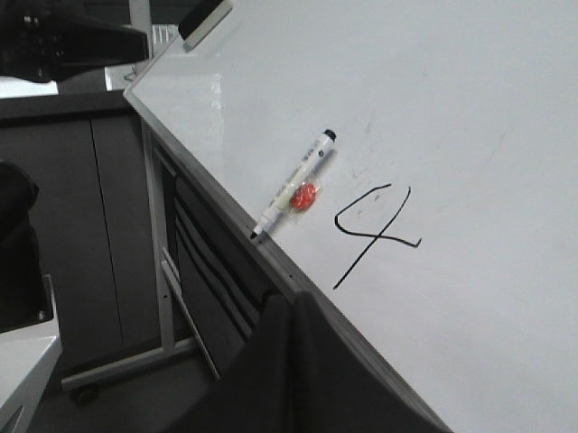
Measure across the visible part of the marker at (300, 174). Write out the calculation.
True size ≈ 13.4 cm
Edges: (251, 238), (333, 132)
Apparent size = sqrt((333 - 251)^2 + (238 - 132)^2) = 134 px
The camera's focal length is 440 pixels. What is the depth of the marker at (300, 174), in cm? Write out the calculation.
Depth = focal length * true size / apparent size = 440 * 13.4 / 134 = 44.0 cm
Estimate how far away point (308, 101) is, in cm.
52.2
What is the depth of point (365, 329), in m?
0.327
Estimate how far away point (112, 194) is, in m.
1.094
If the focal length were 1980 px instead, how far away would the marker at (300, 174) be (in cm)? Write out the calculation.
Depth = focal length * true size / apparent size = 1980 * 13.4 / 134 = 198.0 cm
